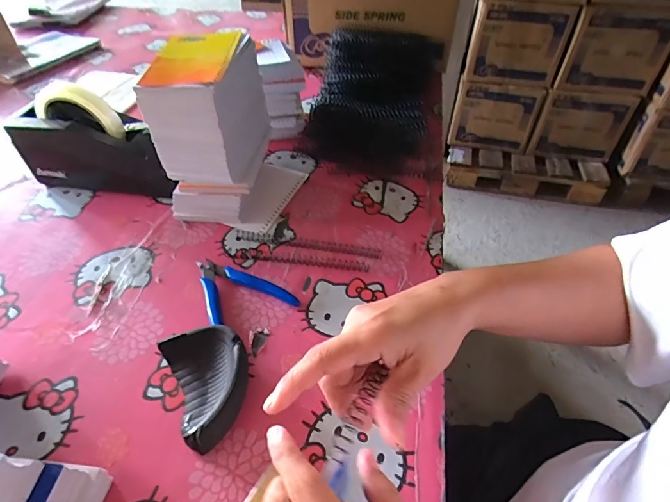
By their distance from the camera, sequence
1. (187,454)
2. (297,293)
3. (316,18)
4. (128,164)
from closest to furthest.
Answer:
(187,454)
(297,293)
(128,164)
(316,18)

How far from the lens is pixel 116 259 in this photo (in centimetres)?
45.5

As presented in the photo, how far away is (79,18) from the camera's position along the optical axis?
99.4 cm

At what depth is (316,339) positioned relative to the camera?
38.7cm

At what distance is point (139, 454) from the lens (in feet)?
1.037

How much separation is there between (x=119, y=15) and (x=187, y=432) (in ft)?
3.806

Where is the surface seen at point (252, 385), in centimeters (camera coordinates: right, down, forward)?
(-7.2, 11.8, 35.3)

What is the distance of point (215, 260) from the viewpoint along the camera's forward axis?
45.1cm

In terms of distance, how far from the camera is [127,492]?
0.297m

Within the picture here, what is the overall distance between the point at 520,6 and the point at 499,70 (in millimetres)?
231

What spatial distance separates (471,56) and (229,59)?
1528 mm

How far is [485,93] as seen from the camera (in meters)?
1.701

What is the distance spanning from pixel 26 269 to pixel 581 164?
1972mm

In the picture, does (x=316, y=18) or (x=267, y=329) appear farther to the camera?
(x=316, y=18)

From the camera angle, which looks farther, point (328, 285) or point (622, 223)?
point (622, 223)

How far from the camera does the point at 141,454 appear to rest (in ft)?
1.036

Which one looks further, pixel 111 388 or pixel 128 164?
pixel 128 164

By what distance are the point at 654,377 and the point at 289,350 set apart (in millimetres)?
298

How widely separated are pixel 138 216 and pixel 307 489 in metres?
0.415

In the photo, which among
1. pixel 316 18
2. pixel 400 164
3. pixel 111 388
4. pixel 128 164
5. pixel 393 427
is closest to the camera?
pixel 393 427

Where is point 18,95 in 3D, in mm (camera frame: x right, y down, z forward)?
(-588, -290, 748)

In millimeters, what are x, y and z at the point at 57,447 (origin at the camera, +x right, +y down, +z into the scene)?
(-219, 155, 317)

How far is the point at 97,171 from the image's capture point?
0.514 meters
